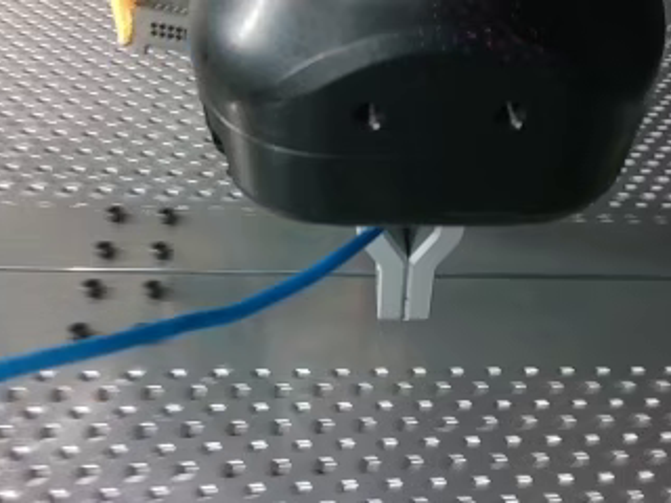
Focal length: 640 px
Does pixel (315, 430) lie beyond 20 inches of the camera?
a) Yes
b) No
b) No
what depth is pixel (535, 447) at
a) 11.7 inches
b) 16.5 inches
a) 11.7 inches
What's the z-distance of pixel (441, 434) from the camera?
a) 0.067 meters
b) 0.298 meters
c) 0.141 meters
b) 0.298 meters
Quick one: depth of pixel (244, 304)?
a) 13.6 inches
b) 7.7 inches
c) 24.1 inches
a) 13.6 inches
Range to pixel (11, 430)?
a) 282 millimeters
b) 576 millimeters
a) 282 millimeters
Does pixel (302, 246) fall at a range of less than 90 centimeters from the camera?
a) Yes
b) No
a) Yes
